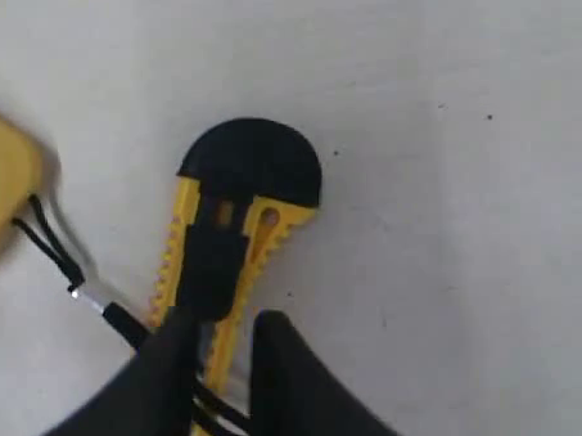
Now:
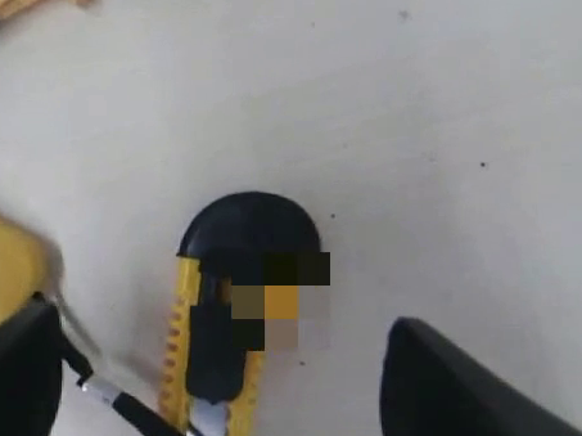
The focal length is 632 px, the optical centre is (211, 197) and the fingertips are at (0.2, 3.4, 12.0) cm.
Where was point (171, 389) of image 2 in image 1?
[160, 305]
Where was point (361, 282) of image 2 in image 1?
[357, 221]
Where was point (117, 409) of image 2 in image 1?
[106, 318]
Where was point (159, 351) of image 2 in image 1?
[153, 267]
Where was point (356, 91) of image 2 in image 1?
[372, 29]
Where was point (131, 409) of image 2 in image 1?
[120, 320]
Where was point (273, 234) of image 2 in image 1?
[275, 163]
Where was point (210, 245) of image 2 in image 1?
[211, 167]
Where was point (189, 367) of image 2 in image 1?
[180, 285]
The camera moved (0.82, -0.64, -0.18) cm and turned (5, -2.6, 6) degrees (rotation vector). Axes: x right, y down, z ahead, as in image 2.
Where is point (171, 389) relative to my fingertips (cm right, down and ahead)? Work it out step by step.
Same point in image 1: (160, 305)
Lens distortion: small
Without the rotation = (160, 305) rotated by (-5, 2.6, -6) degrees = (203, 366)
Parallax in x = 203 - 171 = 32 px
Pixels from centre = 203 - 211 = -8 px
Depth = (focal length * move right - pixels from centre * move ahead) / parallax = (632 * 0.82 - (-8) * (-0.18)) / 32 = (518.24 - 1.44) / 32 = 516.8 / 32 = 16.1 cm
Right of the camera = (x - centre x) * depth / focal length = (171 - 211) * 16.1 / 632 = -1.0 cm
Down from the camera = (y - centre y) * depth / focal length = (389 - 197) * 16.1 / 632 = 4.9 cm
Offset = (right, down, depth) - fingertips = (-1.0, 4.9, 16.1) - (0.2, 3.4, 12.0) = (-1.2, 1.5, 4.1) cm
Would the fingertips close on that exact spot? no
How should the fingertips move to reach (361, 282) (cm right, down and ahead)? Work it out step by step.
Same point in image 1: (357, 221)
Lens distortion: small
Without the rotation = (357, 221) rotated by (-5, 2.6, -6) degrees = (393, 260)
Parallax in x = 393 - 361 = 32 px
Pixels from centre = 393 - 211 = 182 px
Depth = (focal length * move right - pixels from centre * move ahead) / parallax = (632 * 0.82 - 182 * (-0.18)) / 32 = (518.24 - (-32.76)) / 32 = 551 / 32 = 17.2 cm
Right of the camera = (x - centre x) * depth / focal length = (361 - 211) * 17.2 / 632 = 4.1 cm
Down from the camera = (y - centre y) * depth / focal length = (282 - 197) * 17.2 / 632 = 2.3 cm
Offset = (right, down, depth) - fingertips = (4.1, 2.3, 17.2) - (0.2, 3.4, 12.0) = (3.9, -1.1, 5.2) cm
Would the fingertips close on that exact spot? no
